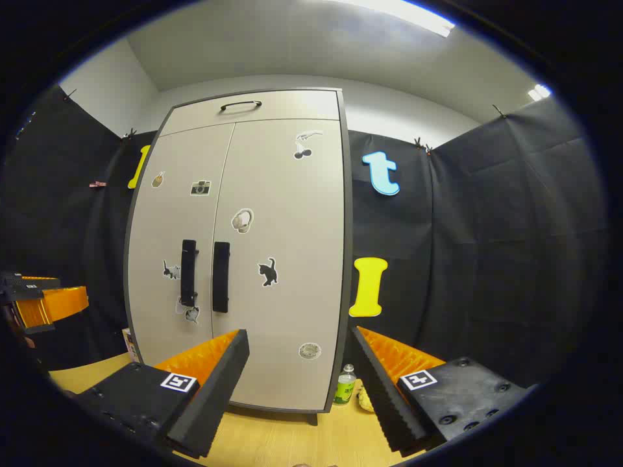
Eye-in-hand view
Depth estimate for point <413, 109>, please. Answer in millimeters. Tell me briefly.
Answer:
It's roughly 1140 mm from the lens.
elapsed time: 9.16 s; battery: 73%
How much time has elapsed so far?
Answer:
The elapsed time is 9.16 s.
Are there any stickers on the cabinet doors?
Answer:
Yes, several
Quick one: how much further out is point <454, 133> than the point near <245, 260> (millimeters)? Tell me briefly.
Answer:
Depth difference is 773 mm.
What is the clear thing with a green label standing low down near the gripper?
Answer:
It looks like a small bottle.
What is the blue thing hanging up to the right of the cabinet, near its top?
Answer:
A letter t
